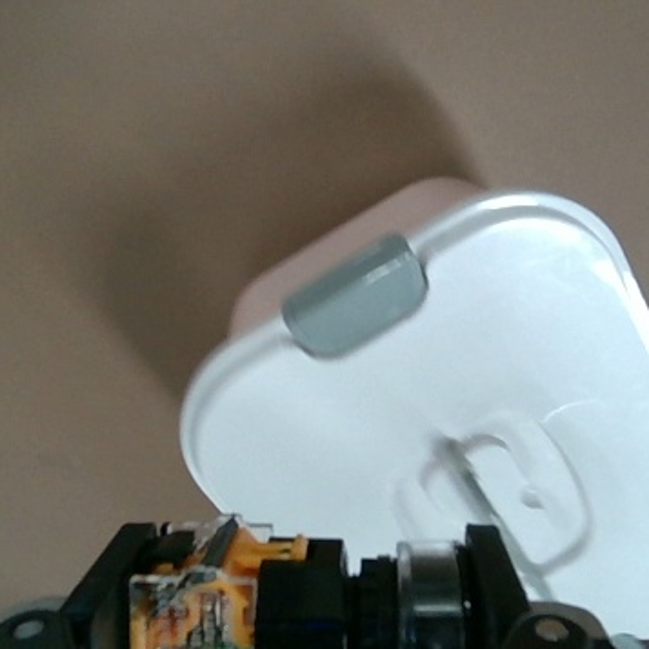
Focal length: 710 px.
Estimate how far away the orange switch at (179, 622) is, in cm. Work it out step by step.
Physical size: about 2.5 cm
Opposite edges: (131, 607), (254, 647)
Apparent size = sqrt((254 - 131)^2 + (647 - 607)^2) = 129 px
Depth = focal length * physical size / apparent size = 710 * 2.5 / 129 = 13.8 cm
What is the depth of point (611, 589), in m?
0.426
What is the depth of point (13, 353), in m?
0.466
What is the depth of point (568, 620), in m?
0.113
